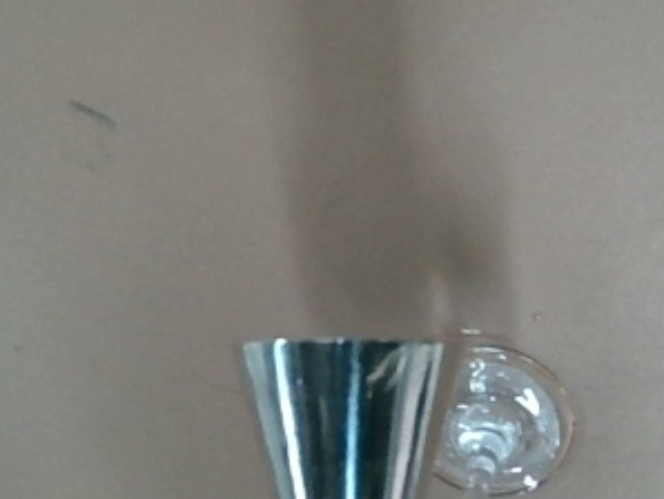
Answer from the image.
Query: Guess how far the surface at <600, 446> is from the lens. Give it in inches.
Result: 13.2in
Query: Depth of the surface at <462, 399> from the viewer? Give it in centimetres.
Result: 34.2cm
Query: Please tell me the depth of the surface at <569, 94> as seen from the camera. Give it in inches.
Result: 11.6in
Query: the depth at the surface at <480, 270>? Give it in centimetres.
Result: 32.4cm
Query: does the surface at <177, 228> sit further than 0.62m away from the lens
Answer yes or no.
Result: no
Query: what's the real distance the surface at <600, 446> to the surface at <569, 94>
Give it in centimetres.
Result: 14.1cm
